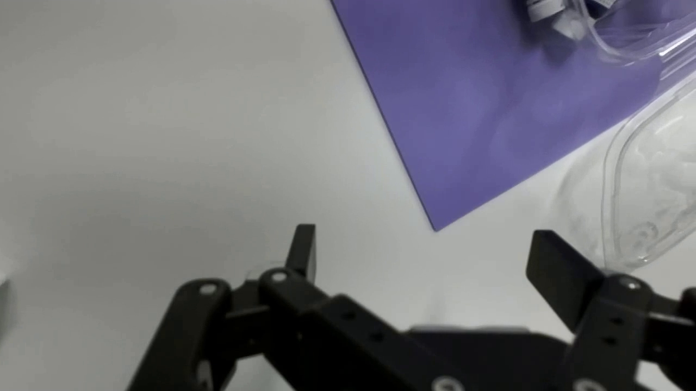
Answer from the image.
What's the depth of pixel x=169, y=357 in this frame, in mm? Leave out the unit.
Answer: 84
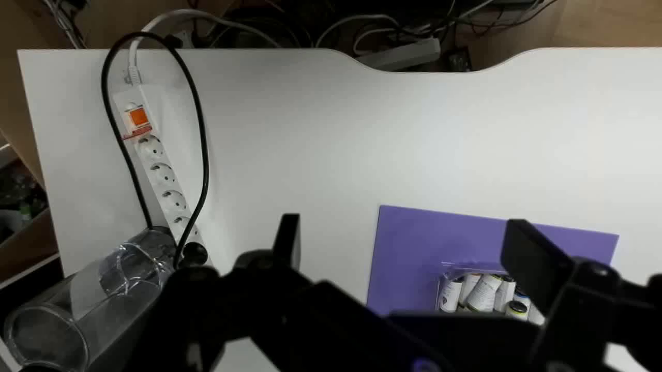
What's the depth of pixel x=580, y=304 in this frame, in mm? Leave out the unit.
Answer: 92
